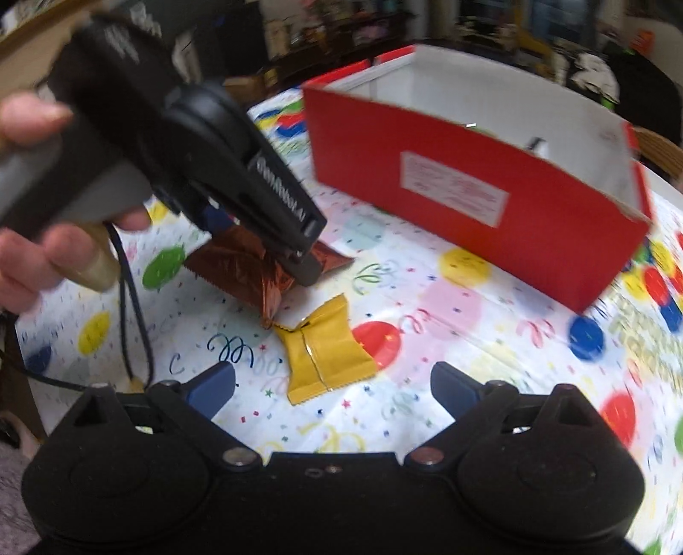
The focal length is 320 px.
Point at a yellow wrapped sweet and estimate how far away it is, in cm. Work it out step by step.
Location: (325, 354)
Endpoints: (304, 318), (336, 389)
Apparent size = √((336 − 304)² + (389 − 318)²) = 78 px
Actual size ≈ 4.9 cm
Depth = focal length × actual size ÷ apparent size = 320 × 4.9 ÷ 78 = 20.1 cm
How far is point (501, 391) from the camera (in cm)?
8.1
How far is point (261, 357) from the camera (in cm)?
21.2
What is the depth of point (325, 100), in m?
0.220
